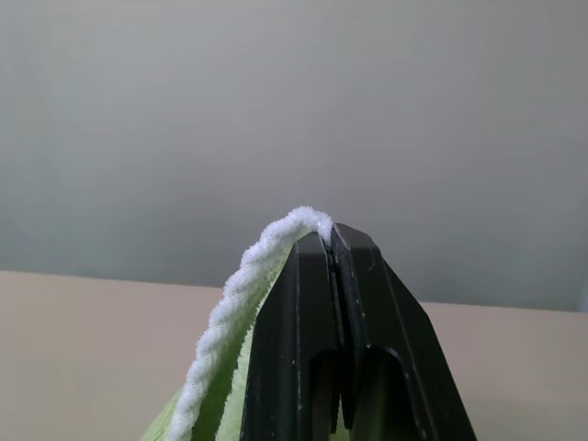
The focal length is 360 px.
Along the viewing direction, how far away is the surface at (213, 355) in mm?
87 mm
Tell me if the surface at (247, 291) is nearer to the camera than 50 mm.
no
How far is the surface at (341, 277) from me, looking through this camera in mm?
75 mm
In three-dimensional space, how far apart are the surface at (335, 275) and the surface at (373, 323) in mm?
19 mm
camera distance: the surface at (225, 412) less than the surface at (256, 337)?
no
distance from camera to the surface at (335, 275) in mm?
78 mm
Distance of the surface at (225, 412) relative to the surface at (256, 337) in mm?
36 mm
